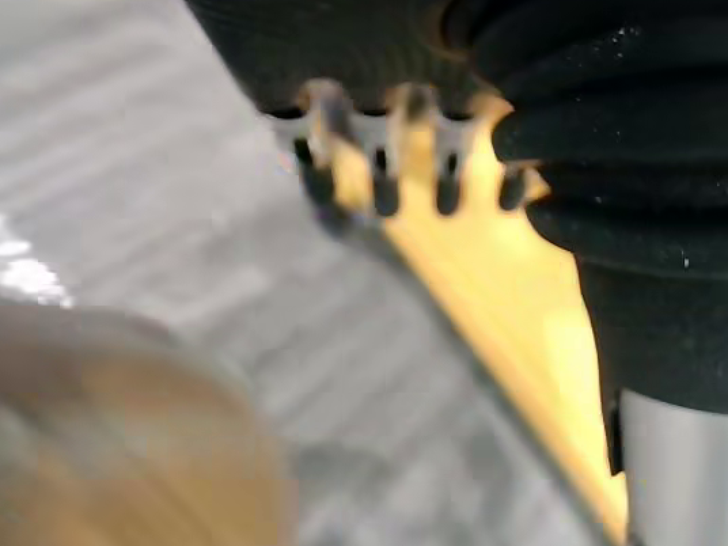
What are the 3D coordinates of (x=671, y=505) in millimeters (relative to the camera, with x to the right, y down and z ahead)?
(49, 37, 59)

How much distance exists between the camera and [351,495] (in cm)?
45.6

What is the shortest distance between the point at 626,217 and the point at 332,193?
14.7 centimetres

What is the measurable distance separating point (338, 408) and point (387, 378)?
70 mm

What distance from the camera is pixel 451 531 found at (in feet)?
1.53

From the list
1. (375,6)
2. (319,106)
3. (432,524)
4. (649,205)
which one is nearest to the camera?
(649,205)

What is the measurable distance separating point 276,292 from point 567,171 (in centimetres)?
46.9

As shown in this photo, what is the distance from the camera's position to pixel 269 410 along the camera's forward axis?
18.32 inches

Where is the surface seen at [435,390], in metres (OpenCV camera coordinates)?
(0.094, 0.152, 0.517)

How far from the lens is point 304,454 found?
46.0cm

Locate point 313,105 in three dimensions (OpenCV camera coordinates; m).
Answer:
(-0.015, -0.050, 0.130)

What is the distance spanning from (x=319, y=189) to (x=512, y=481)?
48.7cm

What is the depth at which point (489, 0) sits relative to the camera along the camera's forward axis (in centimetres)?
6.2

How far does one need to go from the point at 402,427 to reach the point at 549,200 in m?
0.47

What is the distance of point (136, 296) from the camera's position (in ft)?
1.55

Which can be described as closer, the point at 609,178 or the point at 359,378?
the point at 609,178

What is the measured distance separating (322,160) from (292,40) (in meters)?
0.07

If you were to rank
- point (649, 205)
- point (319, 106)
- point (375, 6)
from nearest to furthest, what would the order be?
1. point (649, 205)
2. point (375, 6)
3. point (319, 106)

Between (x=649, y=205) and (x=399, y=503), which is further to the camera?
(x=399, y=503)

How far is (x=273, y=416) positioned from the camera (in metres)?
0.47

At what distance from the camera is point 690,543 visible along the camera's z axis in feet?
0.19

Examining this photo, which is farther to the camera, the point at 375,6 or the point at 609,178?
the point at 375,6

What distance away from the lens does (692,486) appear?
0.183 ft
